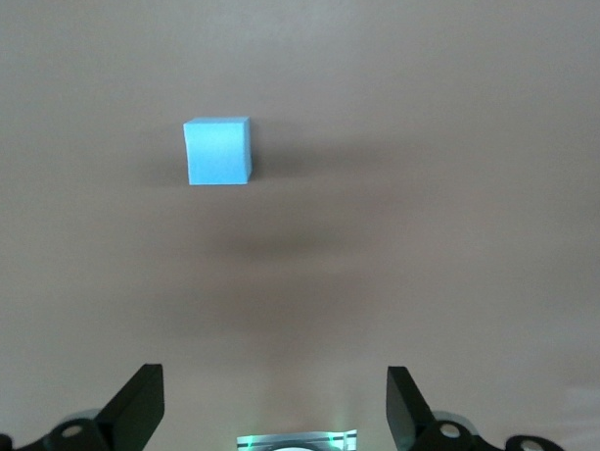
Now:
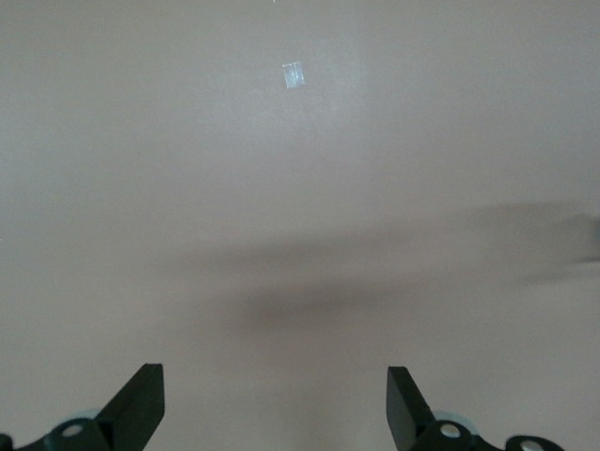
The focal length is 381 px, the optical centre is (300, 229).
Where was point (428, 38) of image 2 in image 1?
out of view
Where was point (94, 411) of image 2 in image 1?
[39, 367]
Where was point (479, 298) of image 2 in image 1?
[469, 256]
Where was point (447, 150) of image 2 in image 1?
[454, 81]
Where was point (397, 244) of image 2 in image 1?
[384, 194]
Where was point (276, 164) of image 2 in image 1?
[241, 89]
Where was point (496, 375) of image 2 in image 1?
[476, 334]
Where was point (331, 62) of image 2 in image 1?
out of view
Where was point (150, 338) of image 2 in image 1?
[96, 293]
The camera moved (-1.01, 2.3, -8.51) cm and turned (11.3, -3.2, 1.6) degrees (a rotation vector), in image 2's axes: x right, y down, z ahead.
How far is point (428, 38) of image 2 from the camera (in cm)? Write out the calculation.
Same point in image 1: out of view, so can't triangulate
Depth by eye ≈ 48.4 cm
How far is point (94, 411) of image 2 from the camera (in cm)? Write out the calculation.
Same point in image 1: (39, 367)
Lens distortion: small
Without the rotation = (39, 367) rotated by (-11.3, 3.2, -1.6) degrees = (51, 460)
Disparity in y = 460 − 411 = 49 px
Pixels from centre = 460 − 229 = 231 px
Depth = (focal length × move down − pixels from centre × move ahead) ÷ disparity = (381 × 2.3 − 231 × (-8.51)) ÷ 49 = (876.3 − (-1965.81)) ÷ 49 = 2842.11 ÷ 49 = 58.0 cm
